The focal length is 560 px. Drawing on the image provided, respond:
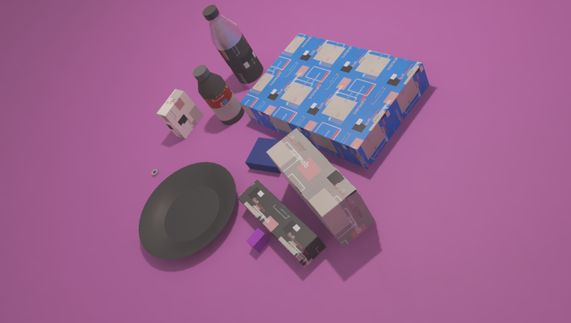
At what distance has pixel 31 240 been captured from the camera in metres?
1.198

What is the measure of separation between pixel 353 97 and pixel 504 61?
263mm

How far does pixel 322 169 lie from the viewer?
2.789 ft

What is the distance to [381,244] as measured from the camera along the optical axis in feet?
2.767

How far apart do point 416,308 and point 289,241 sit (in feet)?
0.711

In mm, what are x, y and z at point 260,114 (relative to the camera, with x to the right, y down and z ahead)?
(-47, -89, 1060)

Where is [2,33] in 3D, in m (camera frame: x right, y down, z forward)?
(-0.980, -0.444, 1.931)

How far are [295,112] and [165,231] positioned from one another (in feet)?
1.083

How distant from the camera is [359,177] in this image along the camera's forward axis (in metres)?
0.934

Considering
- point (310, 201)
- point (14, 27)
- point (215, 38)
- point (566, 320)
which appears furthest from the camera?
point (14, 27)

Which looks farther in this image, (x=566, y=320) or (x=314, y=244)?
(x=314, y=244)

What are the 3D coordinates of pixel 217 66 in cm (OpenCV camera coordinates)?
(-15.6, -21.8, 128.7)

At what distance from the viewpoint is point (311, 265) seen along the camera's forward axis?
87.3 cm

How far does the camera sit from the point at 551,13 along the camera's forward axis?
97.0 centimetres

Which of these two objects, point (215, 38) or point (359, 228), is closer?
point (359, 228)

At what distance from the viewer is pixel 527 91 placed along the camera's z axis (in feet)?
2.939

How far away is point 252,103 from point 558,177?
21.48 inches

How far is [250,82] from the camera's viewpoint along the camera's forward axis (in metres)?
1.176

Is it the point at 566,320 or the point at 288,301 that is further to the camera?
the point at 288,301

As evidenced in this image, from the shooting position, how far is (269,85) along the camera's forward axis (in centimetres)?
108.1

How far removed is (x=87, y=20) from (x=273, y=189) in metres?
1.041

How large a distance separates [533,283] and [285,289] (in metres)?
0.354

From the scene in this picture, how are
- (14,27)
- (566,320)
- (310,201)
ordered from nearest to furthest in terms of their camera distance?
(566,320), (310,201), (14,27)
